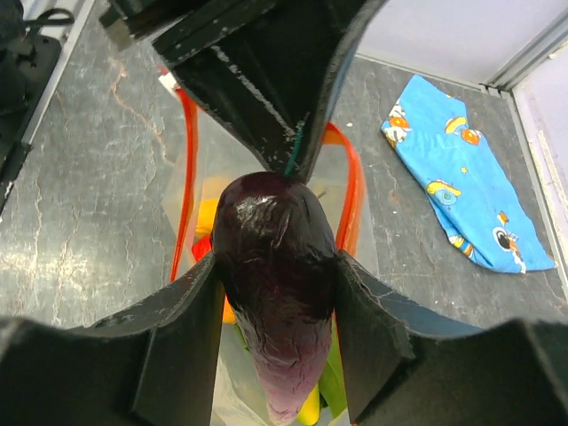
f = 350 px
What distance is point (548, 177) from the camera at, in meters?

approximately 0.575m

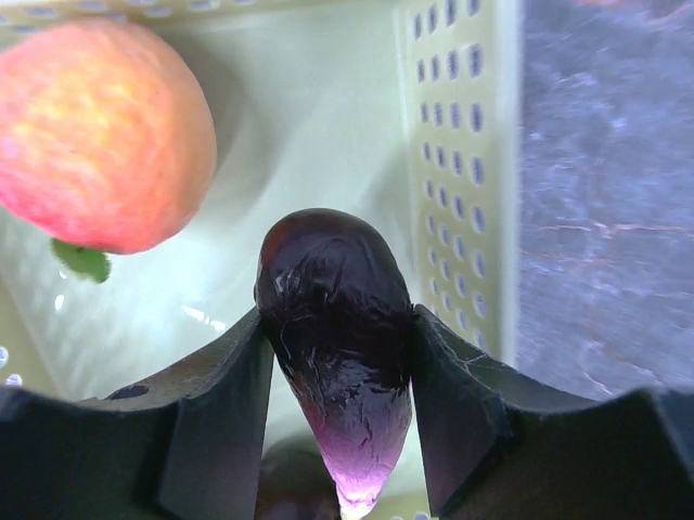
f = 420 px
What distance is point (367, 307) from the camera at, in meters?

approximately 0.117m

